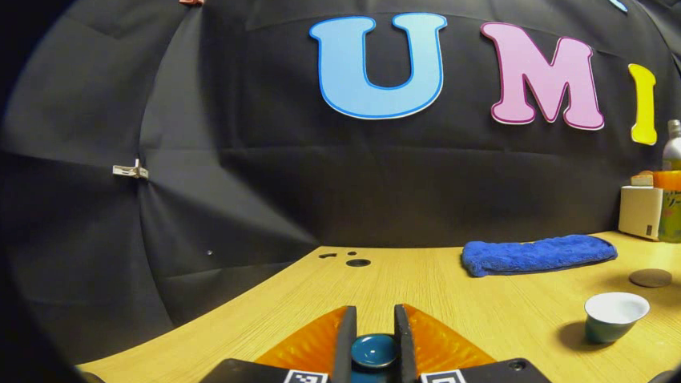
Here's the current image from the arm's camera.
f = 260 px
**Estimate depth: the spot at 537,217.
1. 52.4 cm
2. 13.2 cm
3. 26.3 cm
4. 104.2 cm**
1

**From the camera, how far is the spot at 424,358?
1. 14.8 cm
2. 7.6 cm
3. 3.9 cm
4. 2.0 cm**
2

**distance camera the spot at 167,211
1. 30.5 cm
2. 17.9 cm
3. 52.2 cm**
3

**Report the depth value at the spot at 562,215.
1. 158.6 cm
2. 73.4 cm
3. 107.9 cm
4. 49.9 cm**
4

